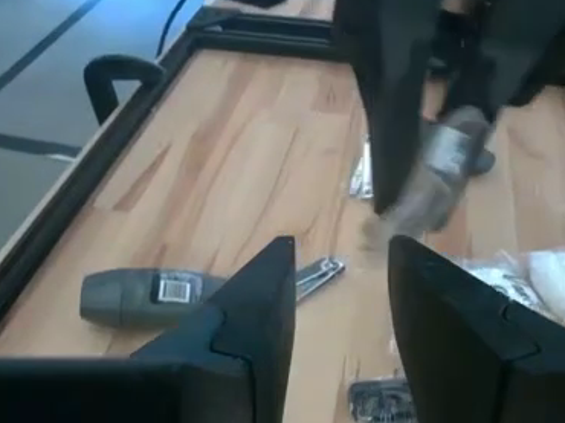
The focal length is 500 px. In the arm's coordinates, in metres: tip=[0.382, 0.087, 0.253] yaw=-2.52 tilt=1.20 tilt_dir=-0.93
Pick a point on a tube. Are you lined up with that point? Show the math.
Tube: pixel (446, 174)
Going straight down, the gripper lands: below the image
Offset right in the image ≈ 0.028 m
Offset up in the image ≈ 0.028 m
Image right, in the arm's axes = (cos(yaw), sin(yaw)) = (cos(-2.52), sin(-2.52)) = (-0.813, -0.582)
Image up, in the arm's axes = (-sin(yaw), cos(yaw)) = (0.582, -0.813)
Move = offset right * image right + offset up * image up = 0.028 * (-0.813, -0.582) + 0.028 * (0.582, -0.813) = (-0.006, -0.039) m
Goal = tip + move = (0.382, 0.087) + (-0.006, -0.039) = (0.376, 0.048) m
Length of the move = sqrt((-0.006)^2 + (-0.039)^2) = 0.039 m
Lined up (within 0.02 m)? 0.039 >= 0.02, so no
